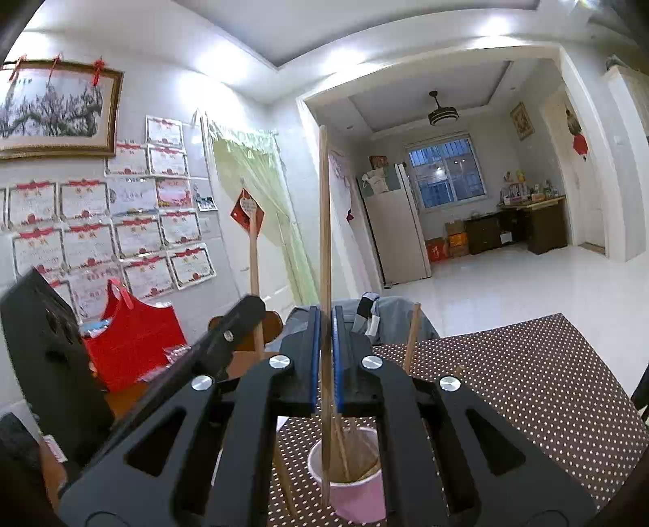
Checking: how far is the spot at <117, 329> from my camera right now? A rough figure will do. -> About 59cm.
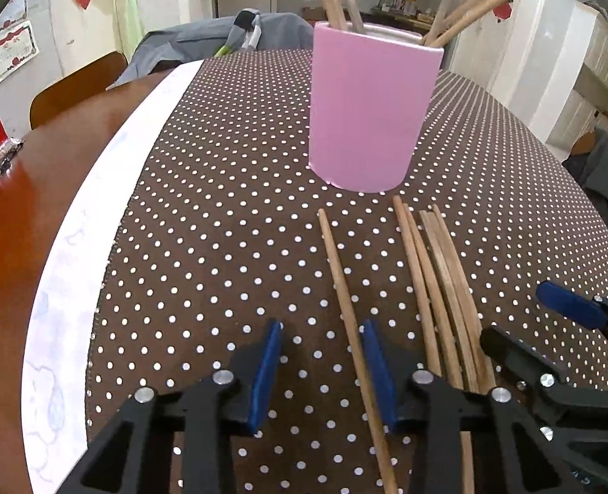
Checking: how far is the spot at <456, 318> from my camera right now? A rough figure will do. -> About 12cm.
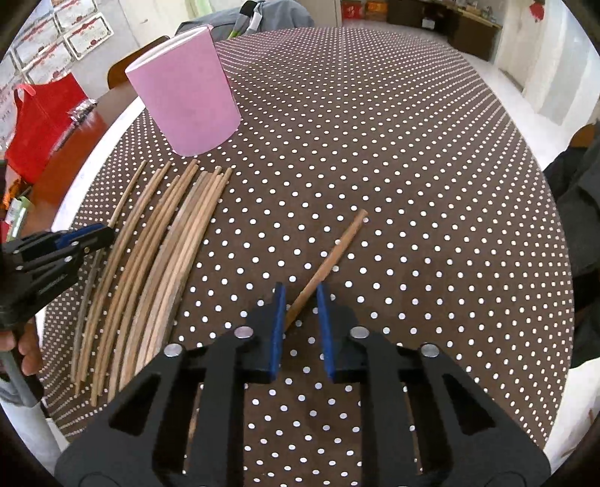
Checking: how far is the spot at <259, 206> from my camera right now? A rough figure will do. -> About 17cm.
